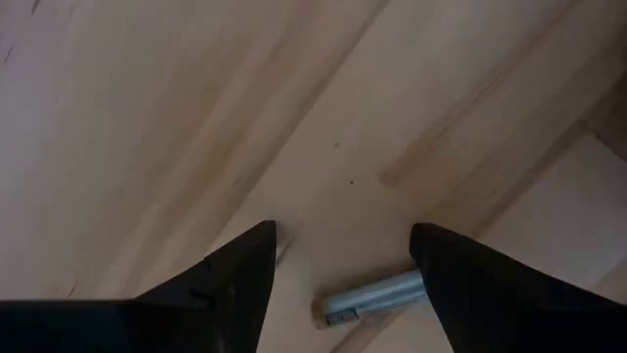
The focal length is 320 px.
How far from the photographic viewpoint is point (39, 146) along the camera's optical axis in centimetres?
9.6

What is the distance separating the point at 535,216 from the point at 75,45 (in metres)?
0.14

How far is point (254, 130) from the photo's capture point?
0.09 metres

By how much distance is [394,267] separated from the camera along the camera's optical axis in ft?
0.33

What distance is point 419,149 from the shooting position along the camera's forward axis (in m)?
0.09

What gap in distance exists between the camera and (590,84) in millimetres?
84

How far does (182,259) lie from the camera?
10.3 cm

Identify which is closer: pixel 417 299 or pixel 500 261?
pixel 500 261

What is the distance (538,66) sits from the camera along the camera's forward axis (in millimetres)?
84

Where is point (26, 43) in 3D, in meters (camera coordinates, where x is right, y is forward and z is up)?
(-0.082, 0.089, 0.038)

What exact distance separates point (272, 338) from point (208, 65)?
9.0 cm

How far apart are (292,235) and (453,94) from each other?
6.2cm

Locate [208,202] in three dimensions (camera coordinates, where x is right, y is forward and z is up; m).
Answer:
(-0.033, 0.098, -0.007)

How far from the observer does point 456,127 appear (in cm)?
8.9

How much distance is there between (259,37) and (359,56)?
0.090 ft

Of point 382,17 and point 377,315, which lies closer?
point 382,17
